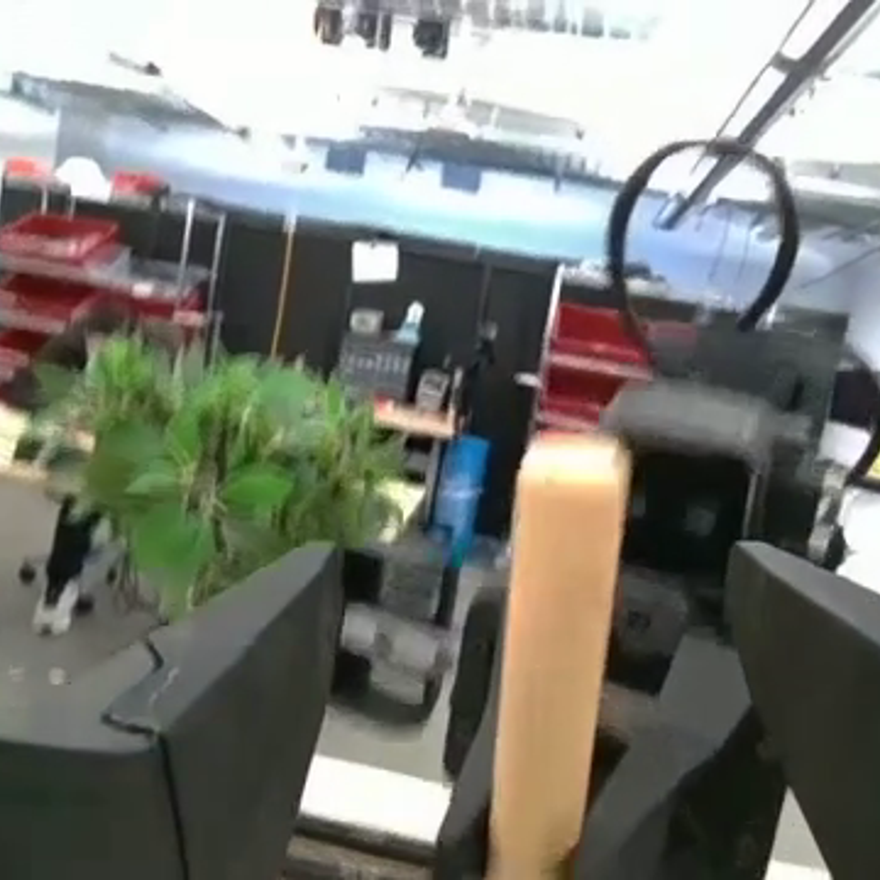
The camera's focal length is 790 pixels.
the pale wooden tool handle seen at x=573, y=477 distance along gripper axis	0.014 m
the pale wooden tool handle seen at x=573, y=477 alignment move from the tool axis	right 0.006 m; up 0.010 m
